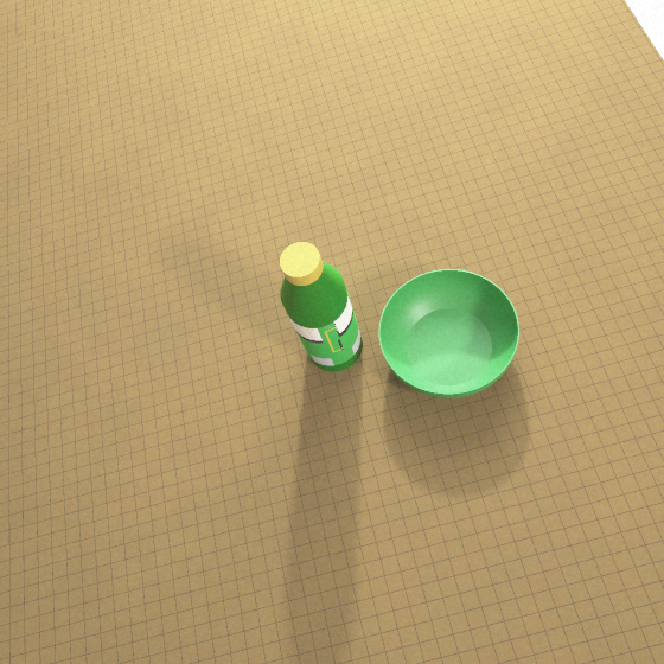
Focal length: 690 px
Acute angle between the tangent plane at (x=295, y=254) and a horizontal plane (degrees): 0
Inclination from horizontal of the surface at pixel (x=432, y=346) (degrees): 0
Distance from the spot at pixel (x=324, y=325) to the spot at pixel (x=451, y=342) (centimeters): 13.7
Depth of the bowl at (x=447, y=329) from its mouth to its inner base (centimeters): 3.6
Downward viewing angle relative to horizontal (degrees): 63
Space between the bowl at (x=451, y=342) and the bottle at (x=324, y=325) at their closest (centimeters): 1.9
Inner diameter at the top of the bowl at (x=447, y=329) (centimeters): 11.6
